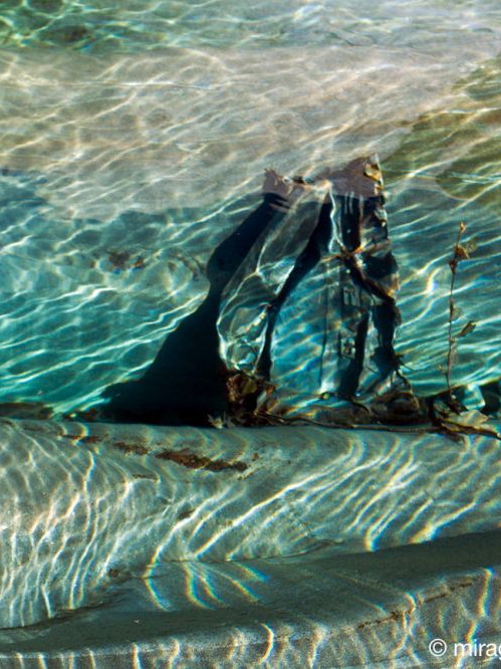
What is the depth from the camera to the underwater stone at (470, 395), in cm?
521.9
